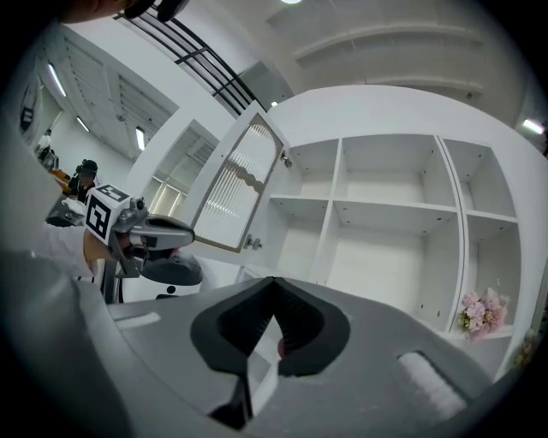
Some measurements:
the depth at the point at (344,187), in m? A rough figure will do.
0.55 metres
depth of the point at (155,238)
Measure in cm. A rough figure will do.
16 centimetres
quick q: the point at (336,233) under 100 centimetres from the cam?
yes
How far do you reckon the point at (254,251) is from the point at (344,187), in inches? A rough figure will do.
20 inches
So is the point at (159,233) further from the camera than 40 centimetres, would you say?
no
